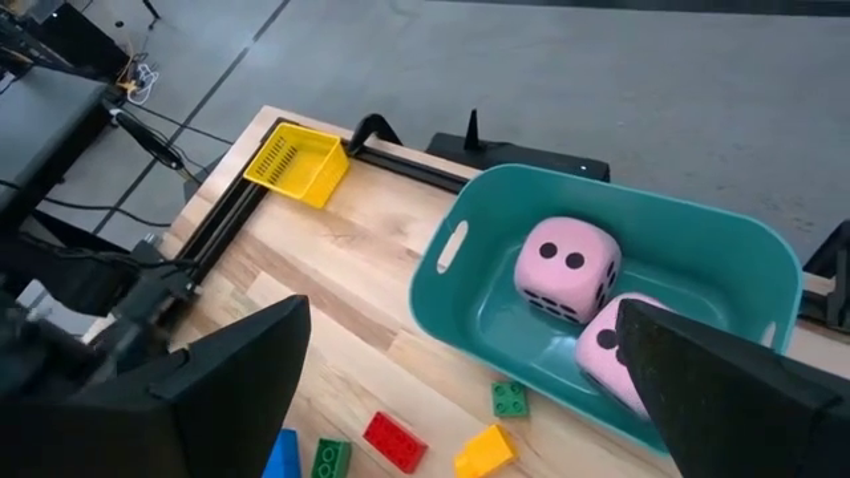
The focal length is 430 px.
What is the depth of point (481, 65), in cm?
198.3
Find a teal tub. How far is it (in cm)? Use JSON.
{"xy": [709, 260], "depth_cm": 38.0}
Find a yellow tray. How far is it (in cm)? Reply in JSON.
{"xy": [299, 165], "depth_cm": 74.2}
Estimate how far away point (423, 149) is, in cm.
187.5
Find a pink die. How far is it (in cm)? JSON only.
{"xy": [567, 263], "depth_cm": 40.0}
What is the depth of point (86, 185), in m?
2.75
